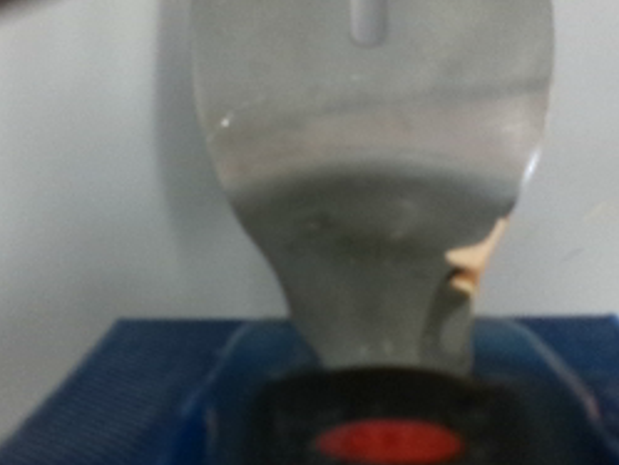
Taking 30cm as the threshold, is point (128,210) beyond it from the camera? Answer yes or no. no
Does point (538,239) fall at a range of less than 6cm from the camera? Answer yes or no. no
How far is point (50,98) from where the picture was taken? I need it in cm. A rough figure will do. approximately 13cm
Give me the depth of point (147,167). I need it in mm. approximately 126mm
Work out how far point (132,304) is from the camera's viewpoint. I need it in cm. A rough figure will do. approximately 12cm
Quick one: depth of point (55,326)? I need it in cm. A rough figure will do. approximately 12cm
